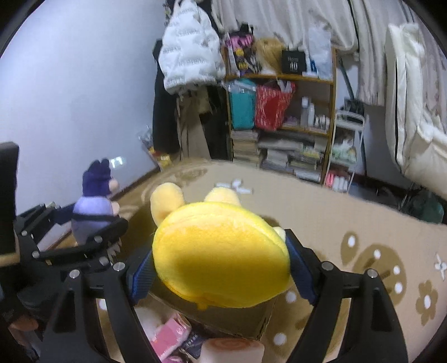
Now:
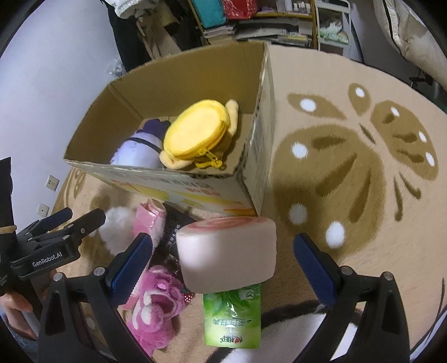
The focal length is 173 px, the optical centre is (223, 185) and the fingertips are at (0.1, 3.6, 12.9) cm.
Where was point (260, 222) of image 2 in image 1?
[255, 347]
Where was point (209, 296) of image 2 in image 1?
out of view
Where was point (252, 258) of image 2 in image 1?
out of view
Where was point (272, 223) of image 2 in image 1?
[262, 348]
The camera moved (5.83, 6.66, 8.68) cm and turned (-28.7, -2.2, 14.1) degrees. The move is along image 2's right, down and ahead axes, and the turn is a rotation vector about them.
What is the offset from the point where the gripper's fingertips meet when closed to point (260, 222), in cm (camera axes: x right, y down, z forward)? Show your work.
Match in image 1: (255, 347)
Lens distortion: too large to triangulate
Depth by eye ≈ 13.0 cm
Right of the camera ≈ 2.9 cm
Down from the camera ≈ 2.9 cm
From the fingertips = (right, down, depth) − fingertips = (2.9, 2.9, 13.0) − (0.1, 3.6, 12.9) = (2.8, -0.7, 0.1) cm
Between the fingers? maybe
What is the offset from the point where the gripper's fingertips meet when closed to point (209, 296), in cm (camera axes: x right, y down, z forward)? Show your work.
Match in image 1: out of view, so can't triangulate
Depth by eye ≈ 13.2 cm
Right of the camera ≈ -1.3 cm
Down from the camera ≈ 10.1 cm
From the fingertips = (right, down, depth) − fingertips = (-1.3, 10.1, 13.2) − (0.1, 3.6, 12.9) = (-1.4, 6.5, 0.3) cm
Between the fingers? no
